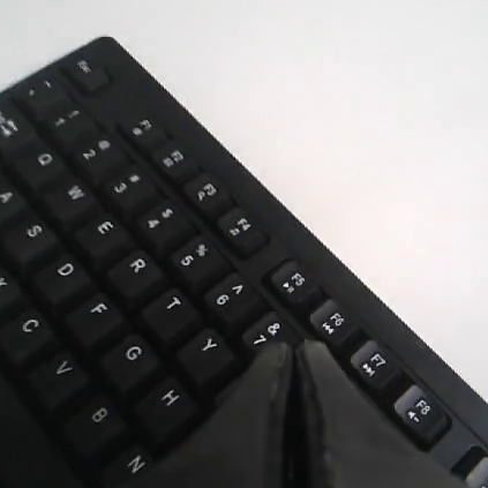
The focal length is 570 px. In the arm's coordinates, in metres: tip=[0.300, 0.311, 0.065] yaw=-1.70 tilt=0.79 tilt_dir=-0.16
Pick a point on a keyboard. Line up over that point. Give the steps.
Keyboard: at (91, 265)
Where the gripper would land: (274, 452)
Gap right in the image ≈ -0.064 m
Gap up in the image ≈ 0.055 m
Image right, in the arm's axes = (cos(yaw), sin(yaw)) = (cos(-1.70), sin(-1.70)) = (-0.129, -0.992)
Image up, in the arm's axes = (-sin(yaw), cos(yaw)) = (0.992, -0.129)
Move = gap right × image right + gap up × image up = -0.064 × (-0.129, -0.992) + 0.055 × (0.992, -0.129) = (0.063, 0.056) m
Target = tip + move = (0.300, 0.311) + (0.063, 0.056) = (0.363, 0.367) m
Length of the move = √(0.063² + 0.056²) = 0.084 m
Lined up already (within 0.02 m)? 0.084 ≥ 0.02, so no
